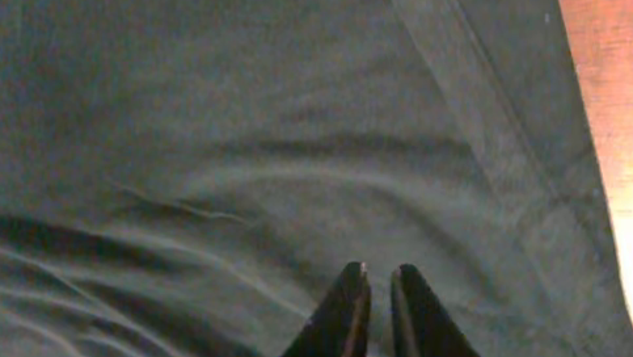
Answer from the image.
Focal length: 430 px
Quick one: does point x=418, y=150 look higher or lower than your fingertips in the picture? higher
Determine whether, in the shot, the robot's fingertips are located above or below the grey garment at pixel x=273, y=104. below
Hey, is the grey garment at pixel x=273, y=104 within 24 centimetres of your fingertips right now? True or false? true
